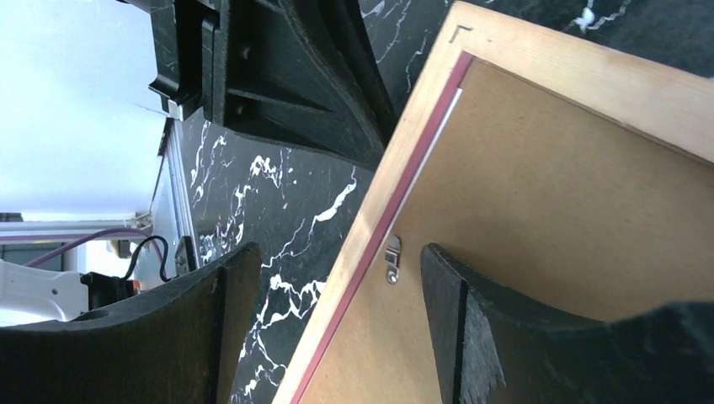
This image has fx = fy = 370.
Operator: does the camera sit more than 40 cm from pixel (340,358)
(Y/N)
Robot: N
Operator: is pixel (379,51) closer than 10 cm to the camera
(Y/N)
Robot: N
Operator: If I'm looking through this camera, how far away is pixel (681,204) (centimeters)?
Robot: 9.1 cm
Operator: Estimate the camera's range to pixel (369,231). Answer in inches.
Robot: 6.8 in
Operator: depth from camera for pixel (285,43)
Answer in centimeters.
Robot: 13.8 cm
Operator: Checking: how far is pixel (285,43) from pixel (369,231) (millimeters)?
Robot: 88 mm
